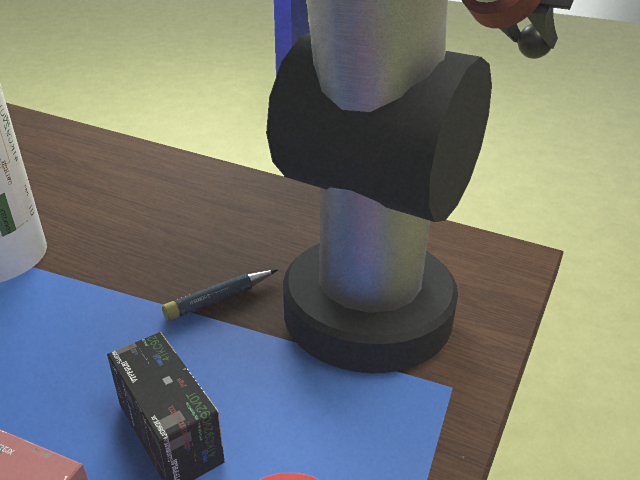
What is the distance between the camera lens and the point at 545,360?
4.636 feet

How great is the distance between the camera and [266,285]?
498 millimetres

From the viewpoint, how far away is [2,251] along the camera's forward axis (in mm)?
485

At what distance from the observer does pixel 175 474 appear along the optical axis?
333mm

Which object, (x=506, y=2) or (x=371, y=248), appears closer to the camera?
(x=371, y=248)

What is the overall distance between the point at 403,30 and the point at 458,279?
10.26 inches

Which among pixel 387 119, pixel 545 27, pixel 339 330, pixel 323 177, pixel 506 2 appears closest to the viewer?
pixel 387 119

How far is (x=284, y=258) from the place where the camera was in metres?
0.530

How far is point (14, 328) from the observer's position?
0.450 m

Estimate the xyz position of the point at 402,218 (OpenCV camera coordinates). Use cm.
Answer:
(5.1, -1.3, 37.6)

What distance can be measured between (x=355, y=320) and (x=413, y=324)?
3.9 cm

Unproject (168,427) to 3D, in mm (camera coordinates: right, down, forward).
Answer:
(-80, 99, 319)

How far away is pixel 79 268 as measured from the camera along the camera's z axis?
0.514 m

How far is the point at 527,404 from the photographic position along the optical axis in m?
1.302

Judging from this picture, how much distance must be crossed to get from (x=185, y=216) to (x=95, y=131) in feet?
0.820

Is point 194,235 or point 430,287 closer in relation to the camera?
point 430,287

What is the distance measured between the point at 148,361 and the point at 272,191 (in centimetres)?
30.2
